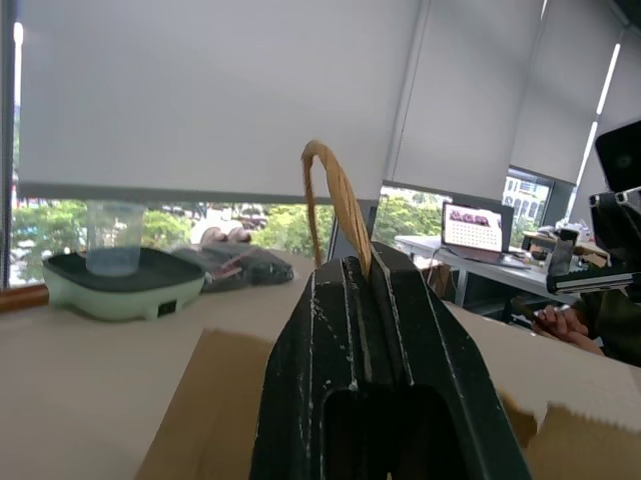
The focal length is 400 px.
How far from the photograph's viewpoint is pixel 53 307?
1.557ft

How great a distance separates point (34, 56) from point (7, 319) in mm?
424

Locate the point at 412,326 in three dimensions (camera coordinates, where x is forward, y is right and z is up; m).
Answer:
(0.063, 0.014, -0.014)

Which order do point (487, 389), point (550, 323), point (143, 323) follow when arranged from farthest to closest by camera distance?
point (550, 323)
point (143, 323)
point (487, 389)

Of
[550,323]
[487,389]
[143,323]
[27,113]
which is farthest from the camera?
[550,323]

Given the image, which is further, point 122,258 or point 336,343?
point 122,258

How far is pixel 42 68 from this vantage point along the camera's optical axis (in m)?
0.616

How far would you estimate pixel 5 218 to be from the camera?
0.617 m

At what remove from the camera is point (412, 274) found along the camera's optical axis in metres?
0.074

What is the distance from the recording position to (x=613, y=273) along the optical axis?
208 millimetres

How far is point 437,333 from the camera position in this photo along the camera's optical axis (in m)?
0.063

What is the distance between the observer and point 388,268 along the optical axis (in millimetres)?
75

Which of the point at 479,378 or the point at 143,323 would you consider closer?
the point at 479,378

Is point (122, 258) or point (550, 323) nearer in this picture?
point (122, 258)

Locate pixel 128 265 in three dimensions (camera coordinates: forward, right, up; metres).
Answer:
(0.528, -0.259, -0.033)

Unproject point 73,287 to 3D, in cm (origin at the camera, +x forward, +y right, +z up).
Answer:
(47.2, -29.9, -5.6)

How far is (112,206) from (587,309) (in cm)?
115.3

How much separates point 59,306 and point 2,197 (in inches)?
10.42

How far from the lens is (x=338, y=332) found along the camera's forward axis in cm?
6.2

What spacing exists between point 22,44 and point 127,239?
357 mm

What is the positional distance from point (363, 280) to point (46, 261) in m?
0.568

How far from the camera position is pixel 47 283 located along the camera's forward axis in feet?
1.587

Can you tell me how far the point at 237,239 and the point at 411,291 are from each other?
1077 mm
